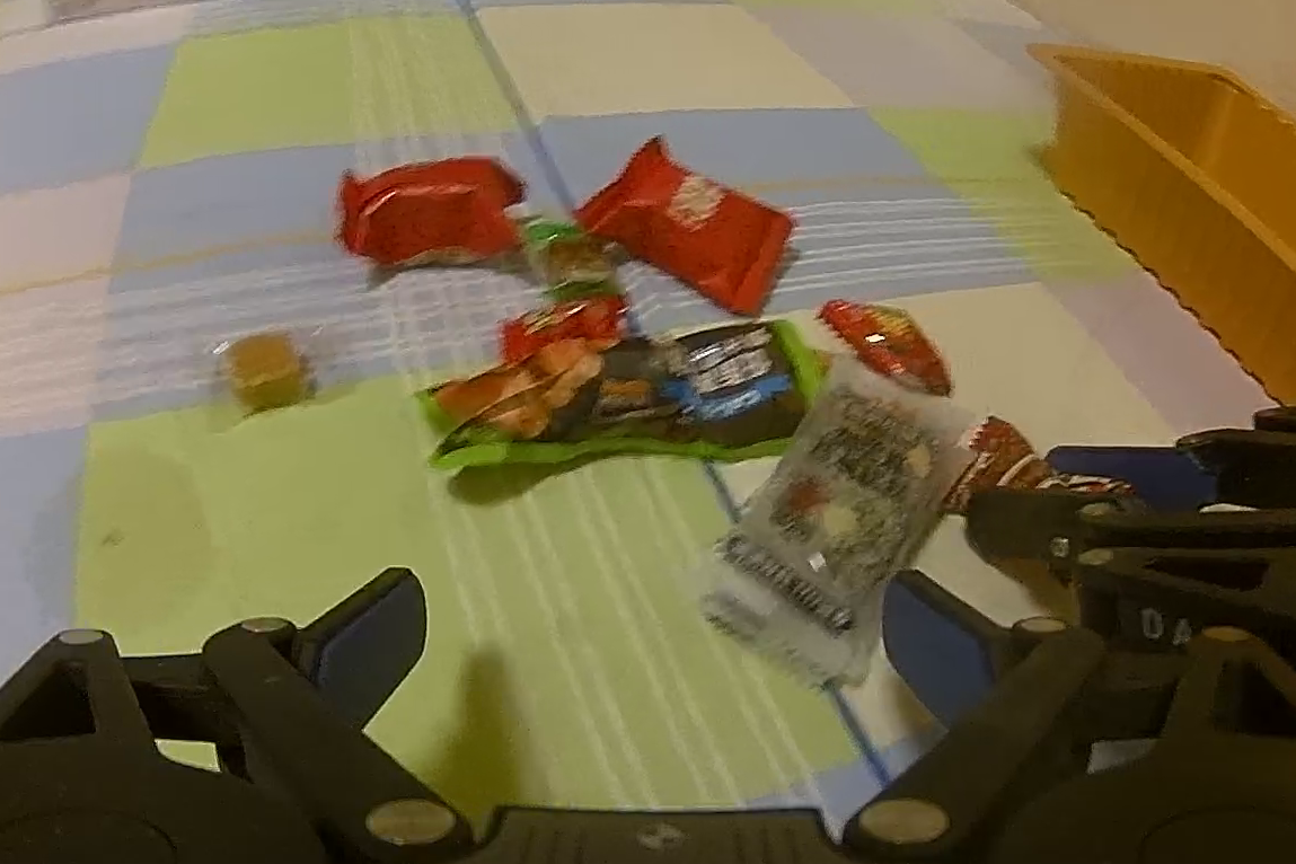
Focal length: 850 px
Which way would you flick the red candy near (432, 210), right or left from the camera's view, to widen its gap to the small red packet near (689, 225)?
left
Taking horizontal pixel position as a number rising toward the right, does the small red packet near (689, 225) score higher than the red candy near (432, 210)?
yes
